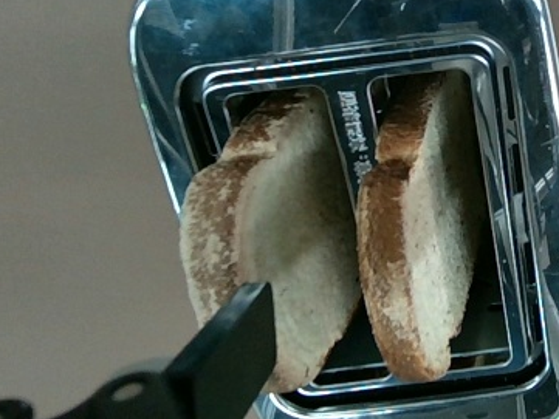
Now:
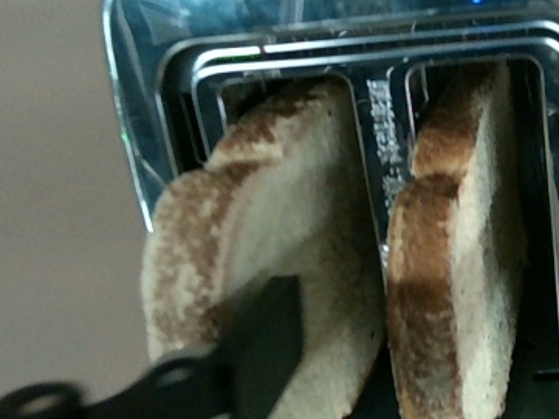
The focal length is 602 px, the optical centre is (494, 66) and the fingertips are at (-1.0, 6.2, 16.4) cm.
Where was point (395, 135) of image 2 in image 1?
[362, 130]
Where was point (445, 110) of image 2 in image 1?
[402, 106]
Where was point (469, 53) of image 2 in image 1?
[414, 67]
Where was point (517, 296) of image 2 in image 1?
[475, 245]
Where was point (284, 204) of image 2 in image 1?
[280, 186]
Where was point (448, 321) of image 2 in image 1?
[403, 267]
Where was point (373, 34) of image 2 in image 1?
[341, 55]
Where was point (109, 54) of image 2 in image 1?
[135, 80]
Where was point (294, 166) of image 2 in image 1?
[286, 156]
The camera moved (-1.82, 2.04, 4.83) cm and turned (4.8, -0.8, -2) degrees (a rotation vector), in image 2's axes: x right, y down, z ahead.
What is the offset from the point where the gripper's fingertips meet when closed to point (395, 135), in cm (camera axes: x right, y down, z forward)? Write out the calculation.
Match in image 1: (362, 130)
Lens distortion: small
Without the rotation = (362, 130) rotated by (-4.8, 0.8, 2) degrees = (366, 177)
Parallax in y = 177 - 135 = 42 px
Pixels from centre = 177 - 66 = 111 px
Depth = (focal length * move down - pixels from centre * move ahead) / parallax = (602 * 2.04 - 111 * 4.83) / 42 = (1228.08 - 536.13) / 42 = 691.95 / 42 = 16.5 cm
Right of the camera = (x - centre x) * depth / focal length = (395 - 494) * 16.5 / 602 = -2.7 cm
Down from the camera = (y - centre y) * depth / focal length = (135 - 66) * 16.5 / 602 = 1.9 cm
Offset = (right, down, depth) - fingertips = (-2.7, 1.9, 16.5) - (-1.0, 6.2, 16.4) = (-1.7, -4.3, 0.1) cm
If I closed now, would that point be between the fingertips? no
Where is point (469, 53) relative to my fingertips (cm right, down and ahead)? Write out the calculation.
Match in image 1: (414, 67)
Lens distortion: small
Without the rotation = (414, 67) rotated by (-4.8, 0.8, 2) degrees = (421, 115)
Parallax in y = 115 - 53 = 62 px
Pixels from centre = 115 - 66 = 49 px
Depth = (focal length * move down - pixels from centre * move ahead) / parallax = (602 * 2.04 - 49 * 4.83) / 62 = (1228.08 - 236.67) / 62 = 991.41 / 62 = 16.0 cm
Right of the camera = (x - centre x) * depth / focal length = (469 - 494) * 16.0 / 602 = -0.7 cm
Down from the camera = (y - centre y) * depth / focal length = (53 - 66) * 16.0 / 602 = -0.3 cm
Offset = (right, down, depth) - fingertips = (-0.7, -0.3, 16.0) - (-1.0, 6.2, 16.4) = (0.3, -6.5, -0.4) cm
If I closed now, would that point be between the fingertips? no
